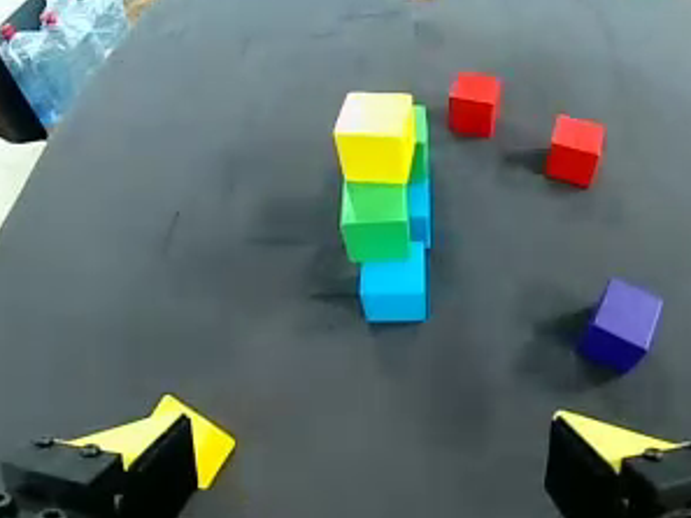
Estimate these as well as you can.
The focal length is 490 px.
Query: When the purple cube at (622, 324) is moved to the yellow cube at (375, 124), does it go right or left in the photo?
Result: left
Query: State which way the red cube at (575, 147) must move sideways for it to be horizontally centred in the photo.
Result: left
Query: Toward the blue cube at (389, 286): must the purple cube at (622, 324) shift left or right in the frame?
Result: left
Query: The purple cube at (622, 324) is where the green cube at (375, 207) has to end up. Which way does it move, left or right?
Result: right
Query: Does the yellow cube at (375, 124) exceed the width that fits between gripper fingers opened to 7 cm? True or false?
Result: false
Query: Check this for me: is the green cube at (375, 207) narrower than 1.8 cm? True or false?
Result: false
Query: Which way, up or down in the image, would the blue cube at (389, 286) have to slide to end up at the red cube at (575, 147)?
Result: up
